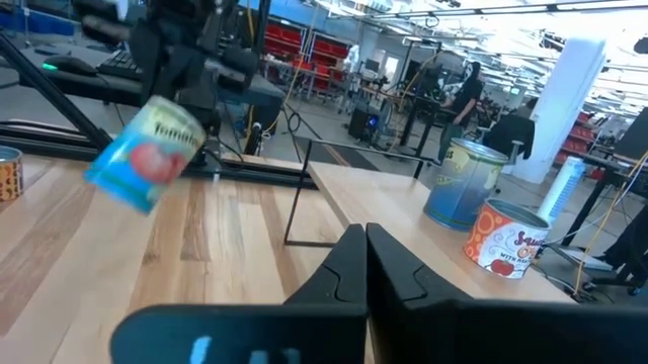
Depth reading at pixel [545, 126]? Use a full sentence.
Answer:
Measured from the camera, pixel [545, 126] is 4.04 meters away.
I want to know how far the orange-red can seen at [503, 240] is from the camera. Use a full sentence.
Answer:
From the viewpoint of this photo, the orange-red can seen at [503, 240] is 0.32 meters away.
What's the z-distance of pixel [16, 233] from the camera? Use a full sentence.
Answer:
Pixel [16, 233] has a depth from the camera of 0.41 meters.
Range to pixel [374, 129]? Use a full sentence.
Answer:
The picture puts pixel [374, 129] at a depth of 4.46 meters.
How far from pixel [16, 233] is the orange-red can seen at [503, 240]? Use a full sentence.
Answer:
In the real scene, the orange-red can seen at [503, 240] and pixel [16, 233] are separated by 0.57 meters, point to point.
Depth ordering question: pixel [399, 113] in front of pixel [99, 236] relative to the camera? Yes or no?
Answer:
No
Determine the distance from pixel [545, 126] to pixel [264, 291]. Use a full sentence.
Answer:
distance from pixel [545, 126] to pixel [264, 291] is roughly 4.64 meters
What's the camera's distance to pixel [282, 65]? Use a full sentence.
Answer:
The camera sees pixel [282, 65] at a depth of 4.42 meters.
